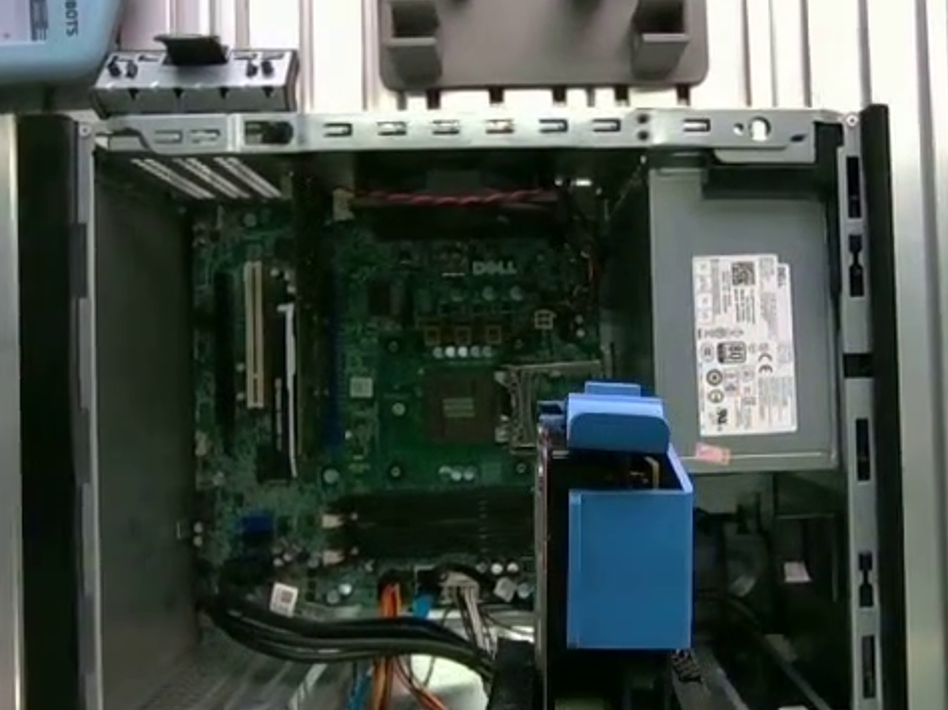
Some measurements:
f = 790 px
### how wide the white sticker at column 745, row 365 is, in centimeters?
4.2 cm

